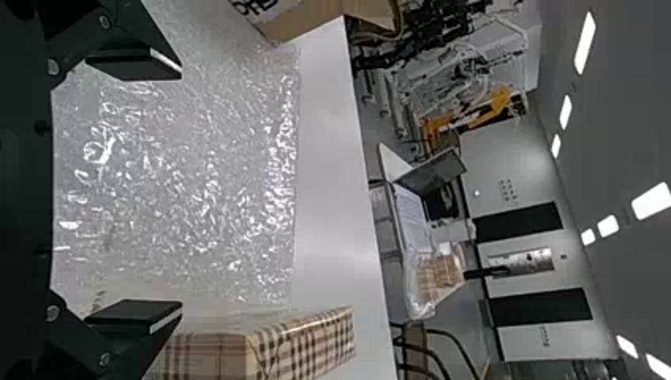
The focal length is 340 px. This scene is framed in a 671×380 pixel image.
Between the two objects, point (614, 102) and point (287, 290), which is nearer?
point (287, 290)

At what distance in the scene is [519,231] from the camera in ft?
19.625

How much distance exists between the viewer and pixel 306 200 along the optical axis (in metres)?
0.412

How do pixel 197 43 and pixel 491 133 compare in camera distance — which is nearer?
pixel 197 43

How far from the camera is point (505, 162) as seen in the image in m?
6.140

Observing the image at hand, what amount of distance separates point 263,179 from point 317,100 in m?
0.220

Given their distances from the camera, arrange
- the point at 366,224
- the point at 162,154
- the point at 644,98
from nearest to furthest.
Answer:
the point at 162,154
the point at 366,224
the point at 644,98

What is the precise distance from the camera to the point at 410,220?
124.0cm

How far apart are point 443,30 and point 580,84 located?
9.220 feet

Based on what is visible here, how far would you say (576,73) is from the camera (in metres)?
4.583

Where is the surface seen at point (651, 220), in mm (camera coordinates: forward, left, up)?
(3746, -3419, -355)

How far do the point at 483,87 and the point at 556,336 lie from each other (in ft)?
13.979

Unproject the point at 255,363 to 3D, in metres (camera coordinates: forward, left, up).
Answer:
(0.135, 0.034, -0.069)

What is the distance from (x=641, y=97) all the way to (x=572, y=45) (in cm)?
149.9

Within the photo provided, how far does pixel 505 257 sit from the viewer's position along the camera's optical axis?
6044 mm

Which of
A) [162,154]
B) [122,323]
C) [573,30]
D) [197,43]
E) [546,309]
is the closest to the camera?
[122,323]

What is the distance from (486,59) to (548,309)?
14.077ft

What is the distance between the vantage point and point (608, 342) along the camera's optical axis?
5.334 m

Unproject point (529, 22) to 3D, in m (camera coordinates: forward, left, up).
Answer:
(5.255, -2.918, 2.559)

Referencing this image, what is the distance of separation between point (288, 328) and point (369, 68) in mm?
3400

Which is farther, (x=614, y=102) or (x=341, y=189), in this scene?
(x=614, y=102)

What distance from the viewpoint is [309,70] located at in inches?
20.41

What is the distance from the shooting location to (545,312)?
18.760 feet
